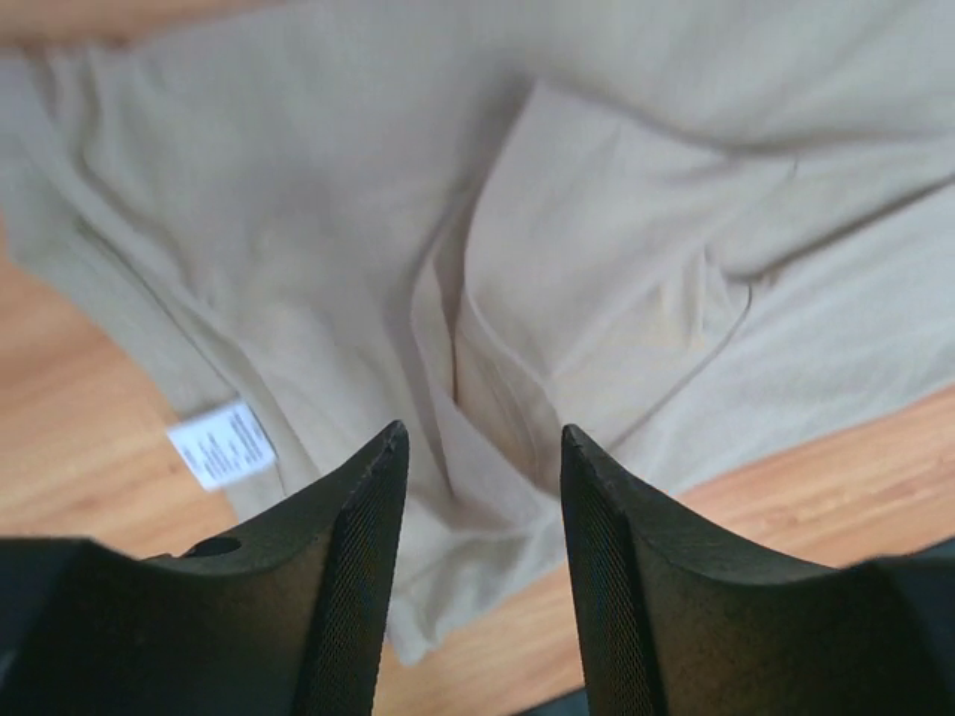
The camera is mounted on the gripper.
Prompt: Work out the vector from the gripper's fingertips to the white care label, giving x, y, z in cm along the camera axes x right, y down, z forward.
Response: (-10.1, 1.2, 7.5)

